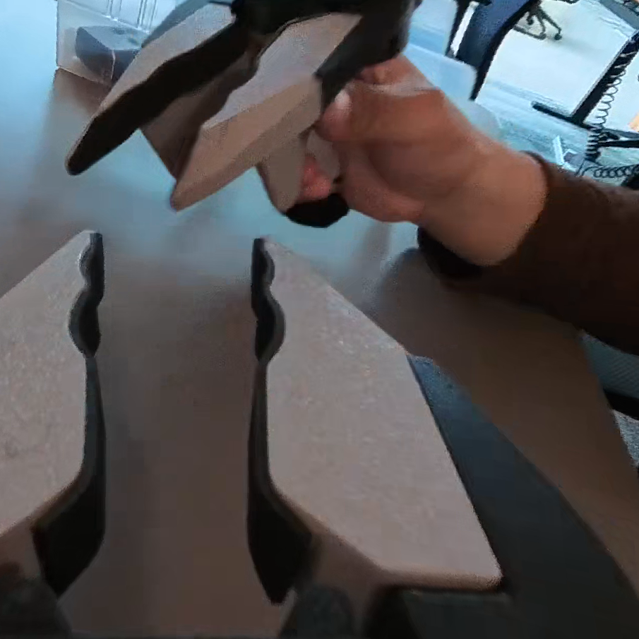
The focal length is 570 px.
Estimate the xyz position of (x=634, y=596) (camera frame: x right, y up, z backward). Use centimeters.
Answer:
(3.1, -2.9, -7.3)

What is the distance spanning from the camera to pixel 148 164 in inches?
13.30

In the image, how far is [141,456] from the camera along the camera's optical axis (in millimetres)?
198

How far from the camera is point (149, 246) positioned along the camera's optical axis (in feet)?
0.926

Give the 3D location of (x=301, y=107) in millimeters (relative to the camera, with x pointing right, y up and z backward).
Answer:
(-9, 71, -188)

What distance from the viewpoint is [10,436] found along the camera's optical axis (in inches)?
2.80

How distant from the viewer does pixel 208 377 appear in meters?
0.239

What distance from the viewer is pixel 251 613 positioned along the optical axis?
181mm

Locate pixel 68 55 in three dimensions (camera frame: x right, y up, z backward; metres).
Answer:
(-0.187, 0.195, -0.374)

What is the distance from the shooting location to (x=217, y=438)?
8.65 inches

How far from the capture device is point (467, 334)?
1.138ft

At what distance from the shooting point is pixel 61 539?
0.215 ft
